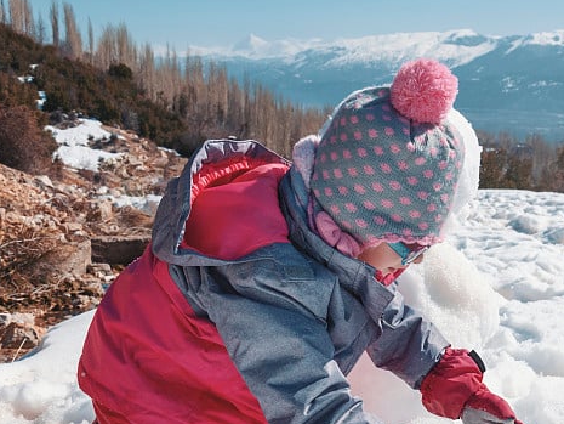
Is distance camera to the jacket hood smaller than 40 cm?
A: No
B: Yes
A: No
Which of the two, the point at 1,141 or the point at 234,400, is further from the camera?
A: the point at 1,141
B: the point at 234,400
A: the point at 1,141
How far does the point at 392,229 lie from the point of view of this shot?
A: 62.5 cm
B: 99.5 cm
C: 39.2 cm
B: 99.5 cm
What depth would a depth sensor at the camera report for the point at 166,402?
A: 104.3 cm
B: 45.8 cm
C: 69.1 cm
A: 104.3 cm
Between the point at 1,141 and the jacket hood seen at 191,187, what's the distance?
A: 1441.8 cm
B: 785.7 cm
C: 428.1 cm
C: 428.1 cm
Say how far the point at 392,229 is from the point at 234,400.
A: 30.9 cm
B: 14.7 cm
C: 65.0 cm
A: 30.9 cm
